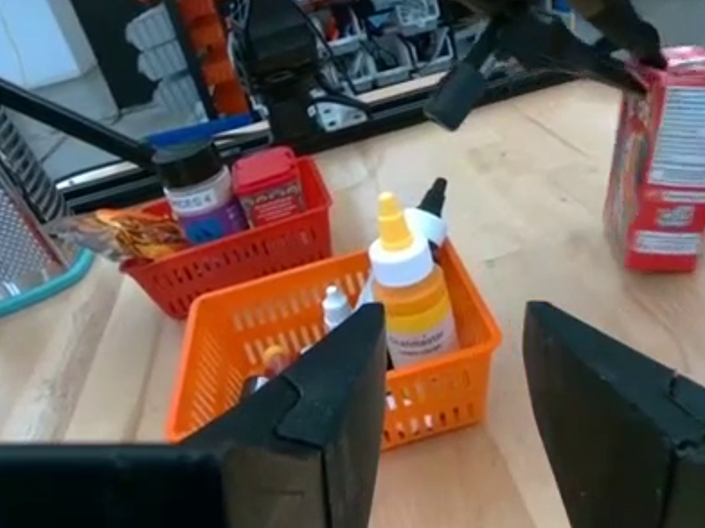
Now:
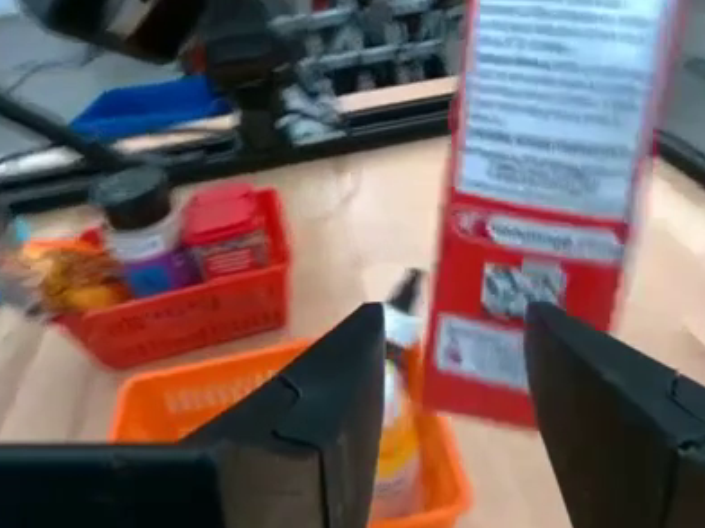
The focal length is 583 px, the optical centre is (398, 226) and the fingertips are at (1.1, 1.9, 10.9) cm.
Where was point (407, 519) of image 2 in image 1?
[447, 352]
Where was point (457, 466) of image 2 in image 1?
[485, 313]
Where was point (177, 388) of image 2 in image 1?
[240, 307]
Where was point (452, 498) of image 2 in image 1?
[486, 337]
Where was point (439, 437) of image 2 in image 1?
[467, 290]
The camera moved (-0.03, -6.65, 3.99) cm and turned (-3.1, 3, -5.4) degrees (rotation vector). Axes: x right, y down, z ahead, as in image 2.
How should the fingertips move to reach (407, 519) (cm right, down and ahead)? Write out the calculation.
Match in image 1: (447, 352)
Lens distortion: small
Without the rotation = (447, 352) rotated by (3.1, -3, 5.4) degrees = (406, 322)
Shift in y = 322 − 519 = -197 px
Pixels from centre = 322 − 226 = 96 px
Depth = (focal length × move down − pixels from centre × move ahead) ÷ shift = (583 × (-6.65) − 96 × 3.99) ÷ (-197) = (-3876.95 − 383.04) ÷ (-197) = -4259.99 ÷ (-197) = 21.6 cm
Right of the camera = (x − centre x) × depth ÷ focal length = (407 − 398) × 21.6 ÷ 583 = 0.3 cm
Down from the camera = (y − centre y) × depth ÷ focal length = (519 − 226) × 21.6 ÷ 583 = 10.9 cm
Offset = (right, down, depth) − fingertips = (0.3, 10.9, 21.6) − (1.1, 1.9, 10.9) = (-0.8, 9.0, 10.7) cm
Would closing now pinch that exact spot? no
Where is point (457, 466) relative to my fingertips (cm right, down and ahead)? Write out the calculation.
Match in image 1: (485, 313)
Lens distortion: small
Without the rotation = (485, 313) rotated by (3.1, -3, 5.4) degrees = (447, 287)
Shift in y = 287 − 466 = -179 px
Pixels from centre = 287 − 226 = 61 px
Depth = (focal length × move down − pixels from centre × move ahead) ÷ shift = (583 × (-6.65) − 61 × 3.99) ÷ (-179) = (-3876.95 − 243.39) ÷ (-179) = -4120.34 ÷ (-179) = 23.0 cm
Right of the camera = (x − centre x) × depth ÷ focal length = (457 − 398) × 23.0 ÷ 583 = 2.3 cm
Down from the camera = (y − centre y) × depth ÷ focal length = (466 − 226) × 23.0 ÷ 583 = 9.5 cm
Offset = (right, down, depth) − fingertips = (2.3, 9.5, 23.0) − (1.1, 1.9, 10.9) = (1.2, 7.6, 12.1) cm
Would closing now pinch that exact spot? no
